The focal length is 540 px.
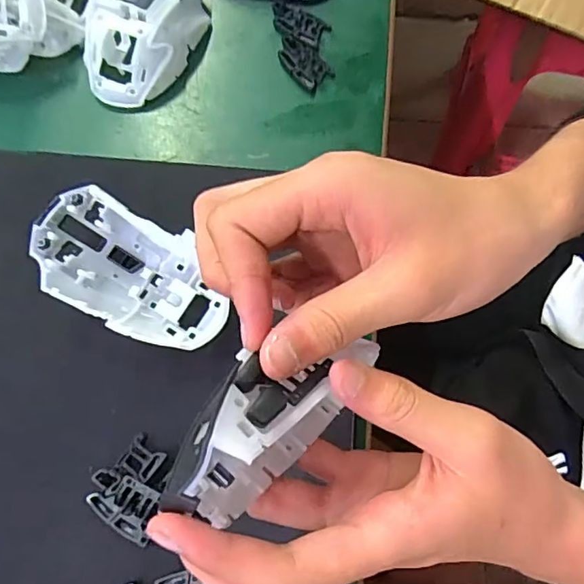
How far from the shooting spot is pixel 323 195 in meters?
0.191

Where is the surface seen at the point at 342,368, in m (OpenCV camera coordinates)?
(0.020, 0.028, 0.194)

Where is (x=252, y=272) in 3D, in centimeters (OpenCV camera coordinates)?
(-1.3, -0.6, 19.4)

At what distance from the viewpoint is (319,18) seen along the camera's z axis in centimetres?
41.4

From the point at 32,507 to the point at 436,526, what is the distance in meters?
0.241

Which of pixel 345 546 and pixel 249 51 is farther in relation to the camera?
pixel 249 51

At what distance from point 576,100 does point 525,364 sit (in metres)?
1.091

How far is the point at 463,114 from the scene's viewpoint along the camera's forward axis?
1.003 m

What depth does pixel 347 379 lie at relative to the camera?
19.2cm

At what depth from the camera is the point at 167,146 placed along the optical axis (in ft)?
1.262

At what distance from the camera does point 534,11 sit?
52.9 centimetres

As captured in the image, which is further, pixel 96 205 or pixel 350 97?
pixel 350 97

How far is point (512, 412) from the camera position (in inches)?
16.15

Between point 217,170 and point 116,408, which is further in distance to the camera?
point 217,170

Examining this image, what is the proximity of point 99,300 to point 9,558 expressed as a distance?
5.88 inches

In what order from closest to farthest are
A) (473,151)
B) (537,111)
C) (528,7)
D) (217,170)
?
(217,170) < (528,7) < (473,151) < (537,111)

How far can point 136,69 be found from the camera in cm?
38.5

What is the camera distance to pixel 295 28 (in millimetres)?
408

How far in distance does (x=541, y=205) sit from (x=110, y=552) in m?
0.283

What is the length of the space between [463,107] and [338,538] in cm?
97.7

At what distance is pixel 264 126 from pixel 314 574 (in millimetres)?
301

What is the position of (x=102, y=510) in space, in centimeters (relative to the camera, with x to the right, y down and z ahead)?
(-9.9, 11.8, 29.3)

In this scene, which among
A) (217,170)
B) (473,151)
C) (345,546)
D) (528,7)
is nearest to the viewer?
(345,546)
